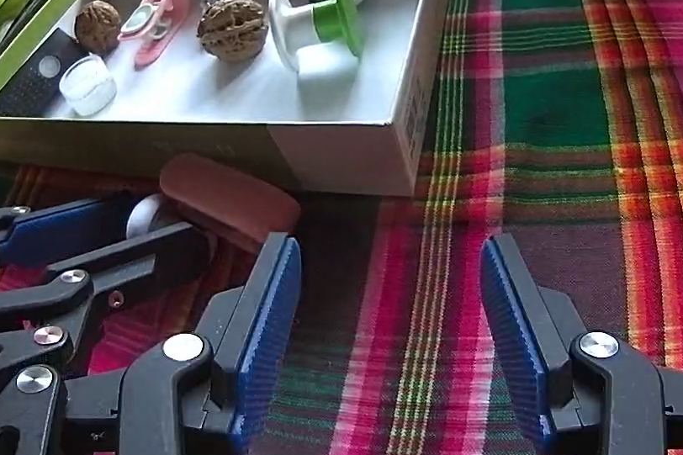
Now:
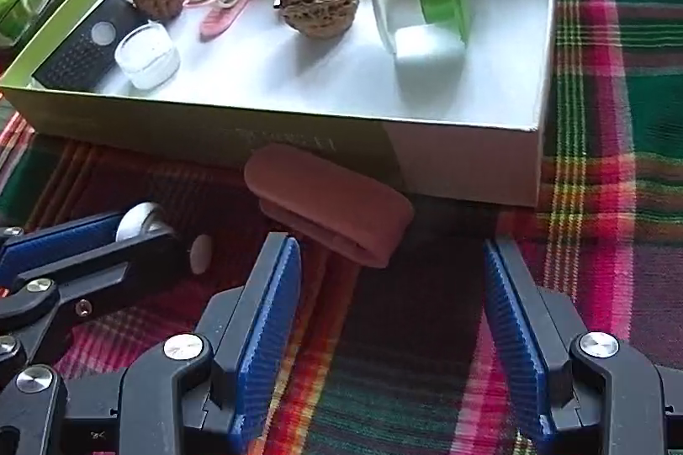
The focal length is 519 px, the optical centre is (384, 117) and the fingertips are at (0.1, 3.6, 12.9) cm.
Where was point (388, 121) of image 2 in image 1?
[272, 125]
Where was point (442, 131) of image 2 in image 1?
[315, 131]
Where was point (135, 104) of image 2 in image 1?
[79, 125]
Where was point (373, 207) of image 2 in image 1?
[267, 204]
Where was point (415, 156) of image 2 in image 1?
[303, 157]
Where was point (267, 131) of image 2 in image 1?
[181, 143]
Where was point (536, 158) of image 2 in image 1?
[414, 154]
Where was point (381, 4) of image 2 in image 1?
[278, 28]
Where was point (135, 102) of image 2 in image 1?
[80, 123]
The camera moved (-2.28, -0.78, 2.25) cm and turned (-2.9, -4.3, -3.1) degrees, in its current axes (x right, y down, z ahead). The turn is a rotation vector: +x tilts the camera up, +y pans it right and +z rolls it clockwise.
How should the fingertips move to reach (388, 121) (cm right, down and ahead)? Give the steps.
In image 1: (272, 125)
Lens distortion: small
Without the rotation = (272, 125) rotated by (2.9, 4.3, 3.1) degrees = (313, 94)
Disparity in x = 313 - 388 = -75 px
Pixels from centre = 313 - 384 = -71 px
Depth = (focal length * move right - pixels from centre * move ahead) / disparity = (519 * (-2.28) - (-71) * 2.25) / (-75) = (-1183.32 - (-159.75)) / (-75) = -1023.57 / (-75) = 13.6 cm
Right of the camera = (x - centre x) * depth / focal length = (388 - 384) * 13.6 / 519 = 0.1 cm
Down from the camera = (y - centre y) * depth / focal length = (121 - 117) * 13.6 / 519 = 0.1 cm
From the fingertips = (right, down, depth) - fingertips = (0.1, 0.1, 13.6) - (0.1, 3.6, 12.9) = (0.0, -3.5, 0.7) cm
Is that point where the fingertips would close? no
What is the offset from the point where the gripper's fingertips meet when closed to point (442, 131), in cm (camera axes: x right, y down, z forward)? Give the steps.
In image 1: (315, 131)
Lens distortion: small
Without the rotation = (315, 131) rotated by (2.9, 4.3, 3.1) degrees = (354, 102)
Disparity in x = 354 - 442 = -88 px
Pixels from centre = 354 - 384 = -30 px
Depth = (focal length * move right - pixels from centre * move ahead) / disparity = (519 * (-2.28) - (-30) * 2.25) / (-88) = (-1183.32 - (-67.5)) / (-88) = -1115.82 / (-88) = 12.7 cm
Right of the camera = (x - centre x) * depth / focal length = (442 - 384) * 12.7 / 519 = 1.4 cm
Down from the camera = (y - centre y) * depth / focal length = (131 - 117) * 12.7 / 519 = 0.3 cm
From the fingertips = (right, down, depth) - fingertips = (1.4, 0.3, 12.7) - (0.1, 3.6, 12.9) = (1.3, -3.3, -0.2) cm
Is that point where the fingertips would close? no
